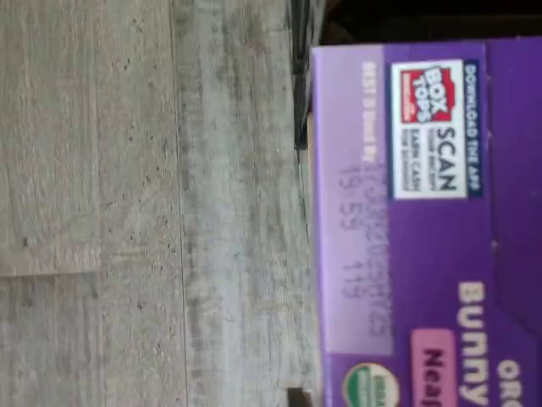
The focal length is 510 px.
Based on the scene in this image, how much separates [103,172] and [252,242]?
0.118 meters

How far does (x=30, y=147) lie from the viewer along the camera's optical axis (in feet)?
1.204

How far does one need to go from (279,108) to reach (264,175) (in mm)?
49

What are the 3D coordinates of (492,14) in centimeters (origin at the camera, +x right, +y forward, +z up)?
(9.8, 23.5, 9.0)

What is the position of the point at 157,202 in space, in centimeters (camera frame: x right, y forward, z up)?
(-8.6, 36.6, 0.8)

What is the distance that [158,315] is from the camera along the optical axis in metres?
0.361

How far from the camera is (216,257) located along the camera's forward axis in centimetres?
36.4

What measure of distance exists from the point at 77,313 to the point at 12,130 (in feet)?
0.455

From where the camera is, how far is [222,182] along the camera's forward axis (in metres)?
0.367

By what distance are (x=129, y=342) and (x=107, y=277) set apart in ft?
0.158

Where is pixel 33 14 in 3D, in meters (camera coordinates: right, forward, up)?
(-0.177, 0.372, 0.143)

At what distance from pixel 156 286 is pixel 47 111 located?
147 millimetres

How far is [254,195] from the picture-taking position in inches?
14.45

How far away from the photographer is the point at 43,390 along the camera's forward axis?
1.174 feet

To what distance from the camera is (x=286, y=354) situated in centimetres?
36.2

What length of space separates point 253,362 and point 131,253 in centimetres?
11.6

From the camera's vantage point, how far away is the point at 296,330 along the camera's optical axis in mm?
363

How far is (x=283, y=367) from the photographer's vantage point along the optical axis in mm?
361
